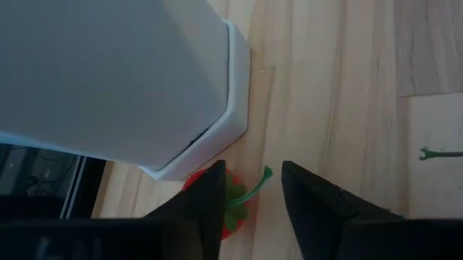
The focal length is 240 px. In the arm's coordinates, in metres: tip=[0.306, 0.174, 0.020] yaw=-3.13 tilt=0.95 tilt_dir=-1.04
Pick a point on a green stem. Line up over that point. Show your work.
Green stem: at (233, 209)
Going straight down, the gripper lands at: (280, 183)
Gap right in the picture ≈ -0.024 m
Gap up in the picture ≈ -0.014 m
Picture right, in the arm's axes = (cos(yaw), sin(yaw)) = (cos(-3.13), sin(-3.13)) = (-1.000, -0.012)
Picture up, in the arm's axes = (-sin(yaw), cos(yaw)) = (0.012, -1.000)
Move = gap right × picture right + gap up × picture up = -0.024 × (-1.000, -0.012) + (-0.014) × (0.012, -1.000) = (0.024, 0.014) m
New position = tip + move = (0.306, 0.174) + (0.024, 0.014) = (0.330, 0.188) m
Distance to move = √(0.024² + 0.014²) = 0.028 m
Lined up before the move (within 0.02 m)? 0.028 ≥ 0.02, so no
